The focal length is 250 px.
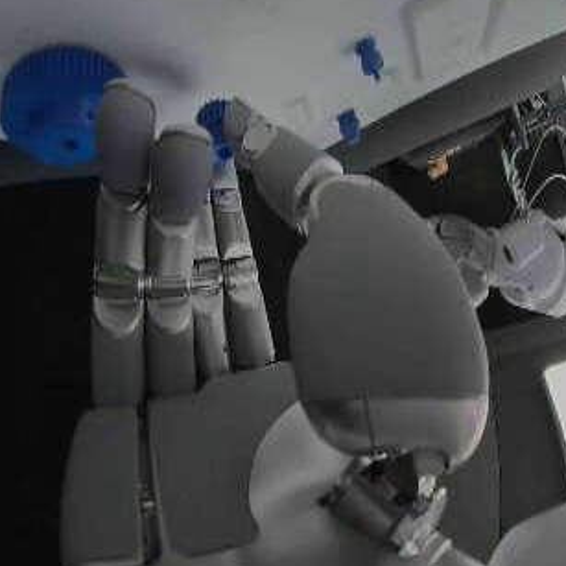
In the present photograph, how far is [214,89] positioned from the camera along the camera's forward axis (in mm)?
120

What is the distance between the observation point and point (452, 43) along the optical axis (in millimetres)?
115

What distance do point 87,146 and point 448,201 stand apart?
2.935m

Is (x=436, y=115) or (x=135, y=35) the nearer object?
(x=135, y=35)

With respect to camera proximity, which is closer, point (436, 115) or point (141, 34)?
point (141, 34)

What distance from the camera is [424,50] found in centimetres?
12.1

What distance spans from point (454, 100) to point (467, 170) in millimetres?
2546

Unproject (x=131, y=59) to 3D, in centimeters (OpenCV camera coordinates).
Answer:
(-6.6, -7.4, 7.6)

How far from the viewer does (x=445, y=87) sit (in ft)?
0.705

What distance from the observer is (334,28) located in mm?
97

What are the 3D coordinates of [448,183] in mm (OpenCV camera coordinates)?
(1784, -771, 2220)

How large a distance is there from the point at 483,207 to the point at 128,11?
298.3 centimetres

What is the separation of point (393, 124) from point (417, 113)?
0.040m

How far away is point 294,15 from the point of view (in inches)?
3.27

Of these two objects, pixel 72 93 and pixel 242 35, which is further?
pixel 242 35

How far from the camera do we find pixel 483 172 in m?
1.969

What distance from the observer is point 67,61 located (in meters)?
0.054

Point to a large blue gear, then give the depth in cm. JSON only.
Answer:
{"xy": [59, 100], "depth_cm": 5.9}

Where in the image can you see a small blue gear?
(220,117)
